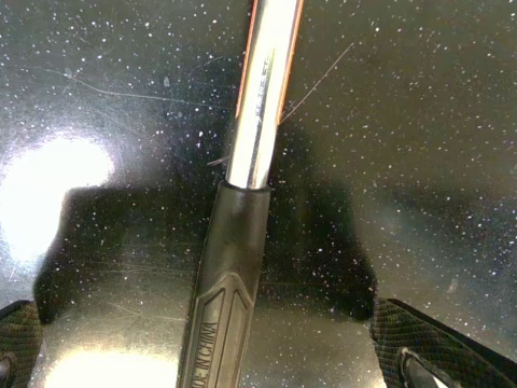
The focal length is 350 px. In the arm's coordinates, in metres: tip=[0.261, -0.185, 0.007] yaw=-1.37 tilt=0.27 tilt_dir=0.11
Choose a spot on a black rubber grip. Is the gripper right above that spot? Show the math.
Black rubber grip: pixel (236, 248)
Going straight down, the gripper lands at: (207, 305)
Gap right in the picture ~ 0.006 m
Gap up in the picture ~ 0.021 m
Picture right, in the arm's axes = (cos(yaw), sin(yaw)) = (cos(-1.37), sin(-1.37)) = (0.199, -0.980)
Picture up, in the arm's axes = (-sin(yaw), cos(yaw)) = (0.980, 0.199)
Move = gap right * picture right + gap up * picture up = 0.006 * (0.199, -0.980) + 0.021 * (0.980, 0.199) = (0.022, -0.002) m
Goal = tip + move = (0.261, -0.185) + (0.022, -0.002) = (0.283, -0.187) m
Distance to move = sqrt(0.022**2 + (-0.002)**2) = 0.022 m
Lined up (within 0.02 m)? 0.022 >= 0.02, so no
